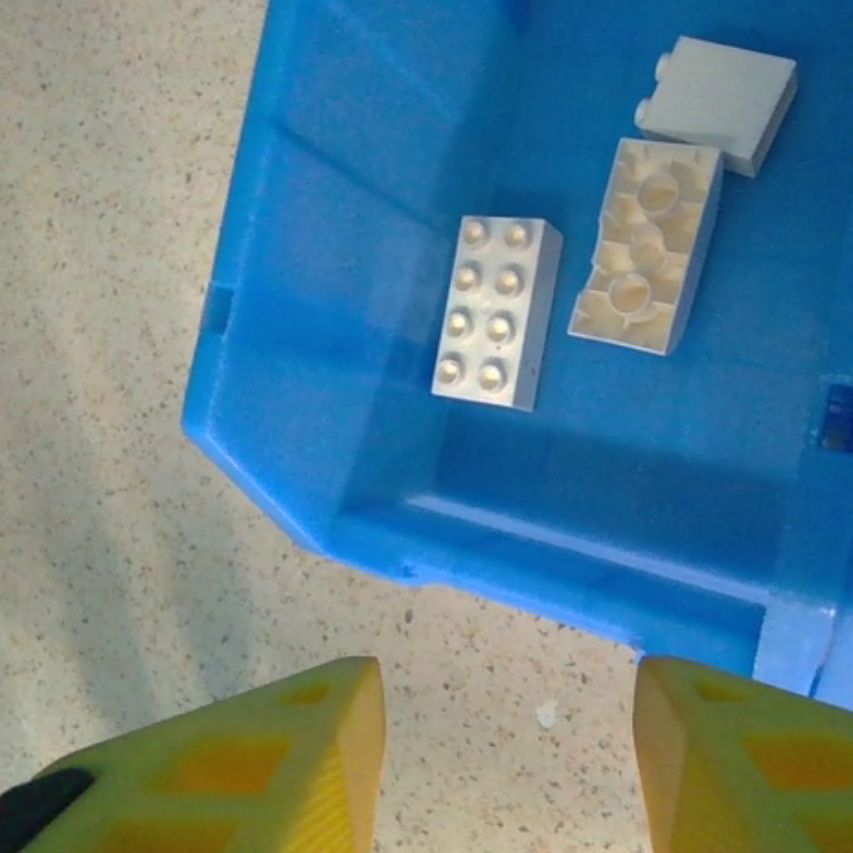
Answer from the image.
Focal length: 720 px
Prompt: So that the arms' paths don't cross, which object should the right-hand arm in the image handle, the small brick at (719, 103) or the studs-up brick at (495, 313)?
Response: the small brick

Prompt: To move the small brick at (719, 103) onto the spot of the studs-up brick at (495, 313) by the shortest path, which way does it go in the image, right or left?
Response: left

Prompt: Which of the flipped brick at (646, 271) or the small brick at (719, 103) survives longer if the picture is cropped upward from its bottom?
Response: the small brick

